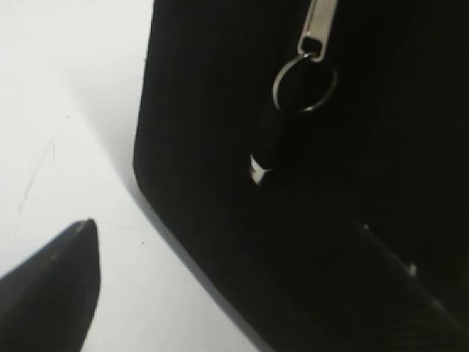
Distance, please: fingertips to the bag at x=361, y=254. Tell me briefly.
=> The bag at x=361, y=254 sits 0.036 metres from the gripper's fingertips.
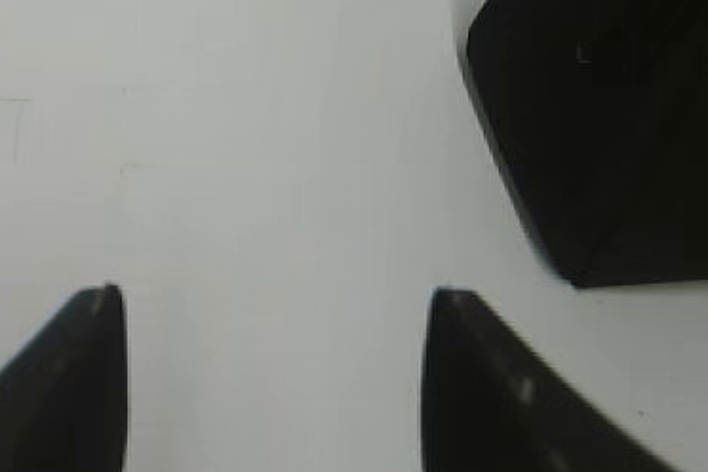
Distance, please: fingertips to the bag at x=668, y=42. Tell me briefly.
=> The bag at x=668, y=42 sits 0.275 metres from the gripper's fingertips.
